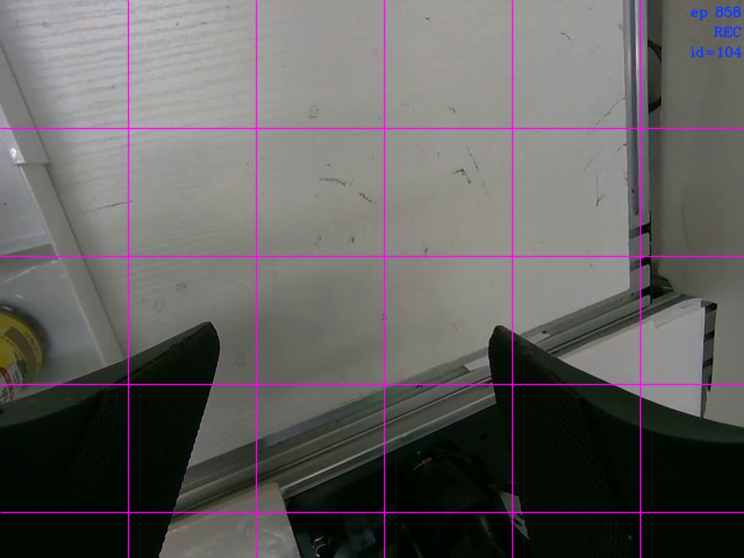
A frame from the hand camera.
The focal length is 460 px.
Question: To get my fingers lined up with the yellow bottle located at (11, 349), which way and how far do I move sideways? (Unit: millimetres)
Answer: Left 144mm.

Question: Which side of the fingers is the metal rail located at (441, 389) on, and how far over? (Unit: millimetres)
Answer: Right 58mm.

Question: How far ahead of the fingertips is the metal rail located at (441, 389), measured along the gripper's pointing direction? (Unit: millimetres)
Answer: 72mm.

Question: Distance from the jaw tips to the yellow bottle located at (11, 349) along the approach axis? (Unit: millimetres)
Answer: 16mm.

